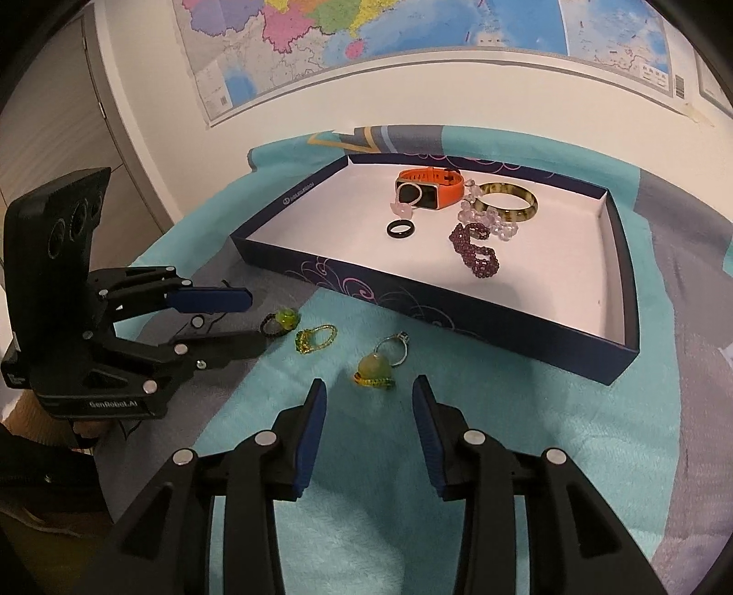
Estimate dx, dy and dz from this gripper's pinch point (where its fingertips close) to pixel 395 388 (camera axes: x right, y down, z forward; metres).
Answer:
(0.012, -0.001, 0.006)

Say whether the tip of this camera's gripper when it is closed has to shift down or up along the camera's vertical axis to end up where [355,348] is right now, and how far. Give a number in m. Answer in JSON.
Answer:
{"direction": "up", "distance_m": 0.019}

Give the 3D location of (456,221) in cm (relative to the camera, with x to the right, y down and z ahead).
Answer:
(7.2, -7.8, 21.3)

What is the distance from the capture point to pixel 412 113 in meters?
0.304

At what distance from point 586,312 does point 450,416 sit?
11.9cm

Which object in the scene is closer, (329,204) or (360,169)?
(329,204)

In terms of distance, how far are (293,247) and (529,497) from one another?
241 mm

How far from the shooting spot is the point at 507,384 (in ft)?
0.397

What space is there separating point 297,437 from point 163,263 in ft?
1.196

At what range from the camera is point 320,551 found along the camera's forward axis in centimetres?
8.8

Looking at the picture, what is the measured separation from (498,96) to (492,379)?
32.0cm

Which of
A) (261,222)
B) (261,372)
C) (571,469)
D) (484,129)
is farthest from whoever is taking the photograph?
(484,129)

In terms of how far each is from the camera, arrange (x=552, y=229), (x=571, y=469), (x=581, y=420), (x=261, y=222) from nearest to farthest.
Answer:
(x=571, y=469) → (x=581, y=420) → (x=552, y=229) → (x=261, y=222)

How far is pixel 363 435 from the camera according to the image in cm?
12.2

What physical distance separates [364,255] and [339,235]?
41 mm

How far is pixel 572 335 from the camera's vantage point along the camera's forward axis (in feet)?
0.322

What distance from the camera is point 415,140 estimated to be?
316 mm

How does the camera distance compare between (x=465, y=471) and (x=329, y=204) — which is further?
(x=329, y=204)

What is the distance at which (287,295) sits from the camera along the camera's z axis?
0.199m

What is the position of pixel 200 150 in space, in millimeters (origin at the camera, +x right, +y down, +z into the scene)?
(-506, -504, 629)

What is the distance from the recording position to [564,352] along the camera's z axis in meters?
0.107

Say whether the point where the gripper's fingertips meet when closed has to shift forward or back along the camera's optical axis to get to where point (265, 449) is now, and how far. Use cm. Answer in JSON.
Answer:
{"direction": "back", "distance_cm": 5.9}

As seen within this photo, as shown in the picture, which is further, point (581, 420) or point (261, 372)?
point (261, 372)

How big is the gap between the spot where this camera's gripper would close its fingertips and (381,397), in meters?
0.008

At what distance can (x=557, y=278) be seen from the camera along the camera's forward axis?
0.153 meters

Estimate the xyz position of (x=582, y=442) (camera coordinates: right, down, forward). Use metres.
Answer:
(0.098, 0.057, 0.091)

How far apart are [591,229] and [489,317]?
164mm
